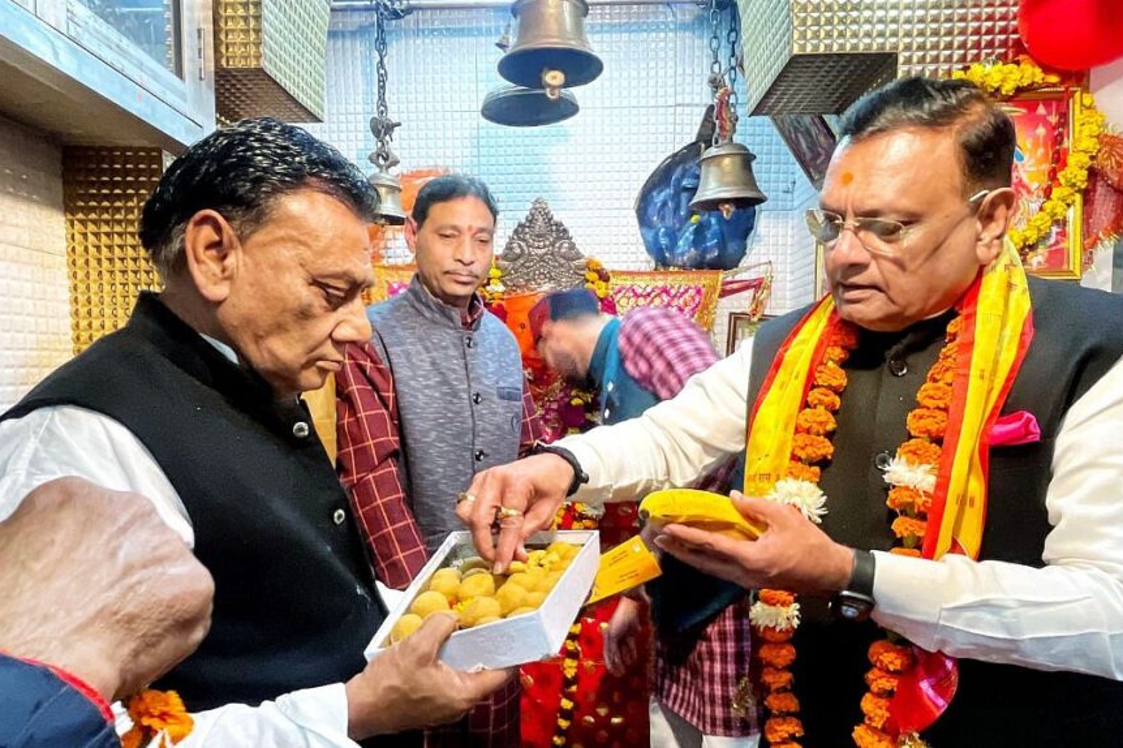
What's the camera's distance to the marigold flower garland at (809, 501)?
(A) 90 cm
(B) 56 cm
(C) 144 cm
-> (A)
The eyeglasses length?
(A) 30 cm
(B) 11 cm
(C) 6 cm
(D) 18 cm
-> (D)
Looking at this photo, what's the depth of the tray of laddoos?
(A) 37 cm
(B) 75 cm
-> (B)
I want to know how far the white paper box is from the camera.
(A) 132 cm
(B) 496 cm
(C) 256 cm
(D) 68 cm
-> (D)
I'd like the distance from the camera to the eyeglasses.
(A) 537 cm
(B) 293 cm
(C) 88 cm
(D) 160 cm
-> (C)
